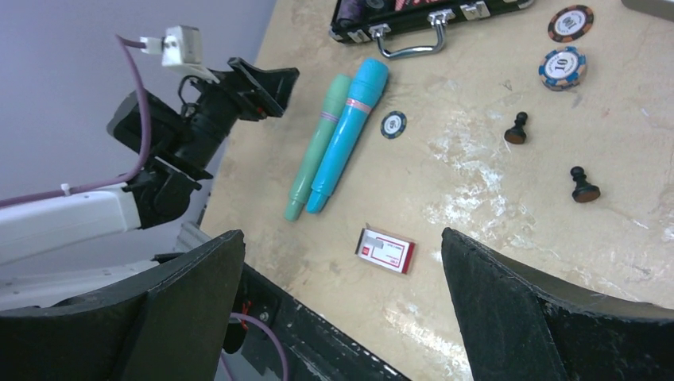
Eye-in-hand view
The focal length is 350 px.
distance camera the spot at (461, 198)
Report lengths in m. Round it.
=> 0.39 m
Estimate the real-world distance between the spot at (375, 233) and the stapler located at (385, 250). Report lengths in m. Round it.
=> 0.03 m
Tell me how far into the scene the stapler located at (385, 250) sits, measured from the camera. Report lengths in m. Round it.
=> 0.42 m
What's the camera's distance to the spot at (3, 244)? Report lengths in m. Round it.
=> 0.34 m
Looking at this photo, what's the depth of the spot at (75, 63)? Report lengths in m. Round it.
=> 0.58 m
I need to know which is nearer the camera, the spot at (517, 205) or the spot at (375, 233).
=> the spot at (517, 205)
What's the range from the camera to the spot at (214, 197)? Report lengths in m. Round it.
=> 0.74 m
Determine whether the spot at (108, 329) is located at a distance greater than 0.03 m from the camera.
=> yep
